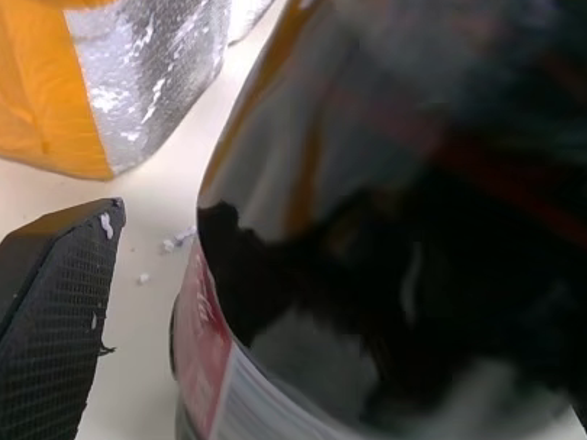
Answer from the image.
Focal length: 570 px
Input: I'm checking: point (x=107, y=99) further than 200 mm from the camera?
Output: No.
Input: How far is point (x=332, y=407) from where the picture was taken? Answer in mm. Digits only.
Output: 69
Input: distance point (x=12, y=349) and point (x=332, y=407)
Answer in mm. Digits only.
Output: 37
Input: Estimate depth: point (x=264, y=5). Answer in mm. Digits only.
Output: 220
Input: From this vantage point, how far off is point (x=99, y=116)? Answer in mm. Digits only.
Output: 148
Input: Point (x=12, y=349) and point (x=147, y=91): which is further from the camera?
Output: point (x=147, y=91)
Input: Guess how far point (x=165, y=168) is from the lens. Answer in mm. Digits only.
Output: 185
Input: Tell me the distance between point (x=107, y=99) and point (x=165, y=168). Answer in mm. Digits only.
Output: 44
